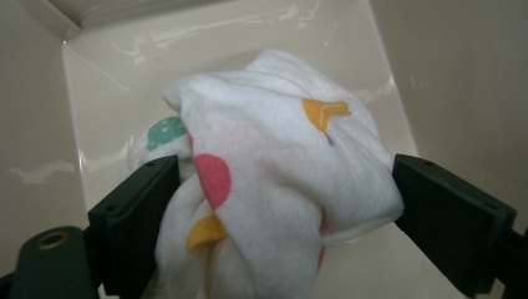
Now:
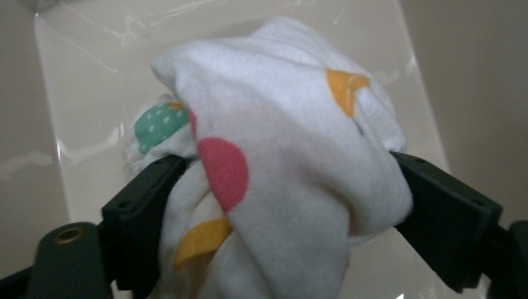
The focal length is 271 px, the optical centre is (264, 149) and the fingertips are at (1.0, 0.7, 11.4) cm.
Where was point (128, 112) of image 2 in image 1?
[138, 127]
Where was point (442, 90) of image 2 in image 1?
[417, 107]
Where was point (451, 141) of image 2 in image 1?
[427, 152]
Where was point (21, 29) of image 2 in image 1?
[52, 54]
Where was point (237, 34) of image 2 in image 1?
[233, 66]
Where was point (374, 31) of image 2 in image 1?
[357, 55]
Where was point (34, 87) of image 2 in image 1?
[60, 104]
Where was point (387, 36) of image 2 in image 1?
[369, 59]
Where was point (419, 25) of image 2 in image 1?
[395, 50]
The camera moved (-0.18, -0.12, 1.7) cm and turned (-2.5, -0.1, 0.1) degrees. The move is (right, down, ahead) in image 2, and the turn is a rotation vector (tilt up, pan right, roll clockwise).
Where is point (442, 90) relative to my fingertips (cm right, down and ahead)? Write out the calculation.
Match in image 1: (417, 107)
Lens distortion: small
Without the rotation = (417, 107) rotated by (2.5, 0.1, -0.1) degrees = (419, 94)
Disparity in x = 419 − 442 = -23 px
Pixels from centre = 419 − 264 = 155 px
Depth = (focal length × move right − pixels from centre × move ahead) / disparity = (271 × (-0.18) − 155 × 1.7) / (-23) = (-48.78 − 263.5) / (-23) = -312.28 / (-23) = 13.6 cm
Right of the camera ≈ 9.1 cm
Down from the camera ≈ -3.0 cm
Offset = (right, down, depth) − fingertips = (9.1, -3.0, 13.6) − (1.0, 0.7, 11.4) = (8.1, -3.7, 2.2) cm
Between the fingers? no
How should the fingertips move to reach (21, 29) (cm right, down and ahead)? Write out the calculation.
Match in image 1: (52, 54)
Lens distortion: small
Without the rotation = (52, 54) rotated by (2.5, 0.1, -0.1) degrees = (49, 41)
Disparity in x = 49 − 21 = 28 px
Pixels from centre = 49 − 264 = -215 px
Depth = (focal length × move right − pixels from centre × move ahead) / disparity = (271 × (-0.18) − (-215) × 1.7) / 28 = (-48.78 − (-365.5)) / 28 = 316.72 / 28 = 11.3 cm
Right of the camera = (x − centre x) × depth / focal length = (21 − 264) × 11.3 / 271 = -10.1 cm
Down from the camera = (y − centre y) × depth / focal length = (29 − 149) × 11.3 / 271 = -5.0 cm
Offset = (right, down, depth) − fingertips = (-10.1, -5.0, 11.3) − (1.0, 0.7, 11.4) = (-11.1, -5.7, -0.1) cm
Between the fingers? no
